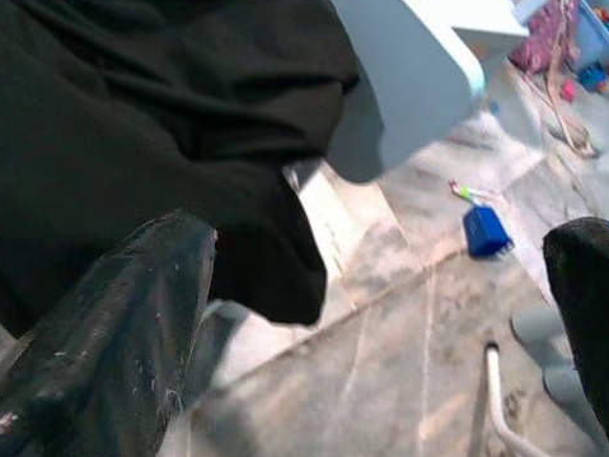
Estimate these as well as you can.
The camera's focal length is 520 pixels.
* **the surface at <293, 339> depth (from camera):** 39 in
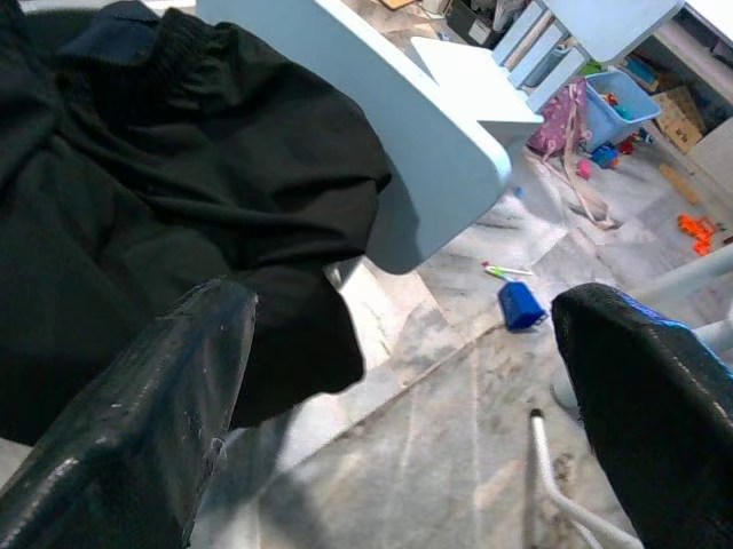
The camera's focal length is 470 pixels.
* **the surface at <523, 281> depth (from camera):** 51 in
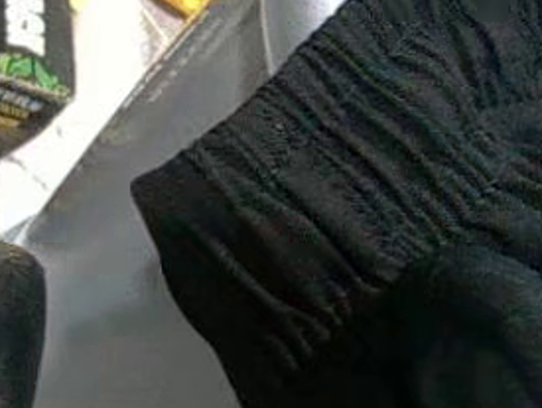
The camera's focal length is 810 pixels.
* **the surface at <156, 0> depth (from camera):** 40 in
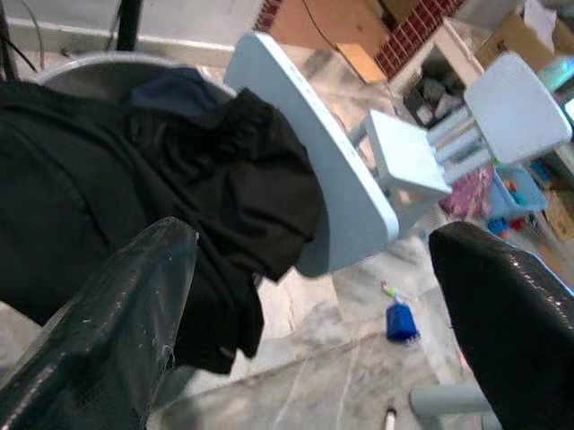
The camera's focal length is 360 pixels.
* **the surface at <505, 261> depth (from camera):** 3 in
